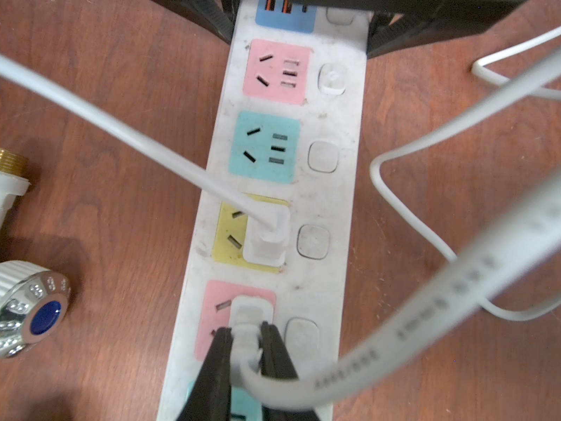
The range from the camera to the spot at (190,39) is 6.2in.
The white plug at (251,309) has a depth from the camera of 3.8in.
The scene depth at the spot at (130,23) is 6.0in.
The spot at (87,216) has a depth from the camera of 5.1in.
Measured point to point, the spot at (130,23) and the spot at (87,216) are 5.1in apart.
Relative to the spot at (221,333), the spot at (396,288) is further back by 2.8in.
